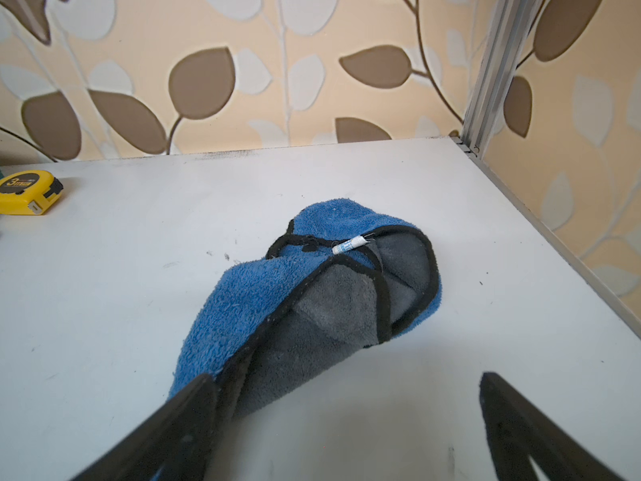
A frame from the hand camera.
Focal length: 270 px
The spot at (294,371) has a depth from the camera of 18.2 cm.
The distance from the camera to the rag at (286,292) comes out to 18.5 cm.
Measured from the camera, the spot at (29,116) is 40.9 cm away.
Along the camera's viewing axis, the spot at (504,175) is 41.3 cm out.
